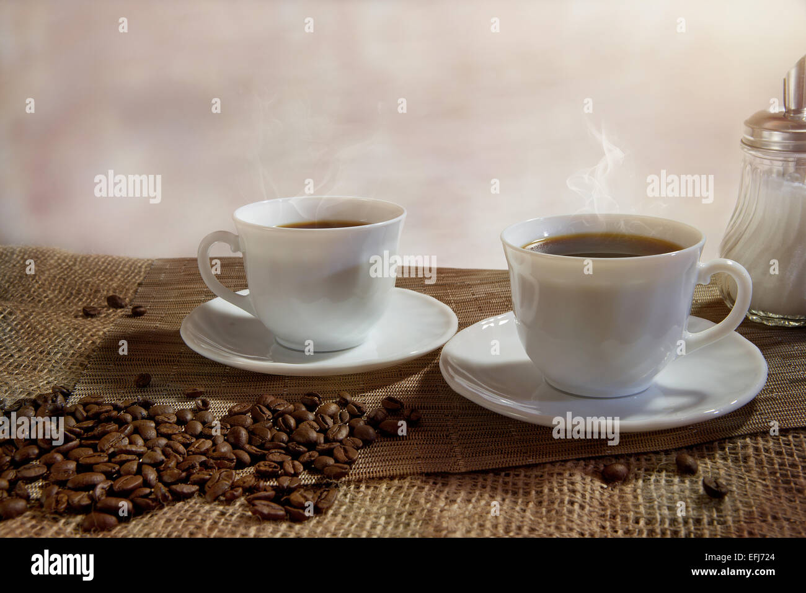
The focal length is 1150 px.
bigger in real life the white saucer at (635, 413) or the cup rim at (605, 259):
The white saucer
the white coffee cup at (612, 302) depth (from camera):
48.7 cm
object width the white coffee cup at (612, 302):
7.8 cm
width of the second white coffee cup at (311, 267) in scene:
9.6 cm
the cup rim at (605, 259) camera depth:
47.8 cm
